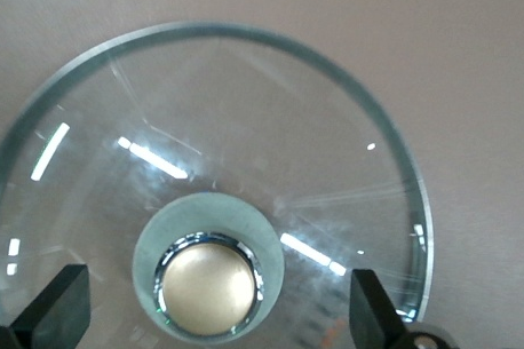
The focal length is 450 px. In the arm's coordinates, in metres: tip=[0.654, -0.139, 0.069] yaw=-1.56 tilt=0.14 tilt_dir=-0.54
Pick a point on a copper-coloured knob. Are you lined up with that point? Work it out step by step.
Copper-coloured knob: pixel (208, 287)
Where the gripper would land: (220, 277)
Error right in the image ≈ -0.005 m
Error up in the image ≈ -0.005 m
Image right, in the arm's axes = (cos(yaw), sin(yaw)) = (cos(-1.56), sin(-1.56)) = (0.011, -1.000)
Image up, in the arm's axes = (-sin(yaw), cos(yaw)) = (1.000, 0.011)
Move = error right × image right + error up × image up = -0.005 × (0.011, -1.000) + (-0.005) × (1.000, 0.011) = (-0.005, 0.005) m
Target = tip + move = (0.654, -0.139) + (-0.005, 0.005) = (0.649, -0.134) m
Length of the move = √((-0.005)² + 0.005²) = 0.007 m
Lined up (within 0.02 m)? 0.007 < 0.02, so yes
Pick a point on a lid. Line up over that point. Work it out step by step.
Lid: pixel (211, 120)
Where the gripper would land: (220, 277)
Error right in the image ≈ -0.004 m
Error up in the image ≈ 0.067 m
Image right, in the arm's axes = (cos(yaw), sin(yaw)) = (cos(-1.56), sin(-1.56)) = (0.011, -1.000)
Image up, in the arm's axes = (-sin(yaw), cos(yaw)) = (1.000, 0.011)
Move = error right × image right + error up × image up = -0.004 × (0.011, -1.000) + 0.067 × (1.000, 0.011) = (0.067, 0.005) m
Target = tip + move = (0.654, -0.139) + (0.067, 0.005) = (0.721, -0.134) m
Length of the move = √(0.067² + 0.005²) = 0.067 m
Lined up to begin with (within 0.02 m)? 0.067 ≥ 0.02, so no
